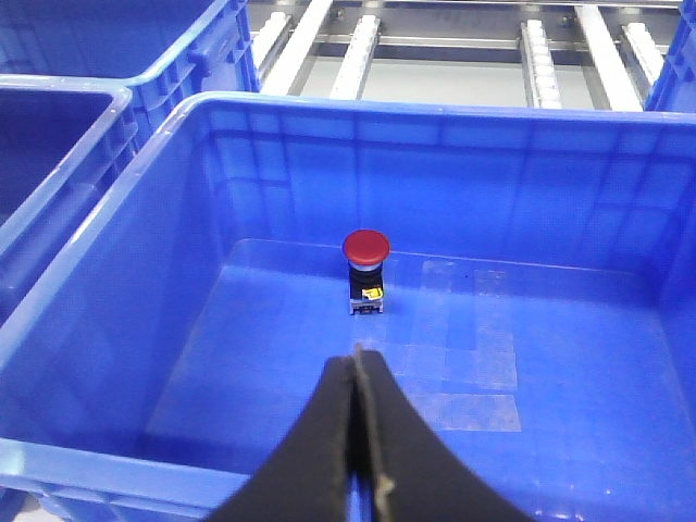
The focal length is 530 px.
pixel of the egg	no egg in this image
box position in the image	132,327
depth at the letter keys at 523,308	no letter keys in view
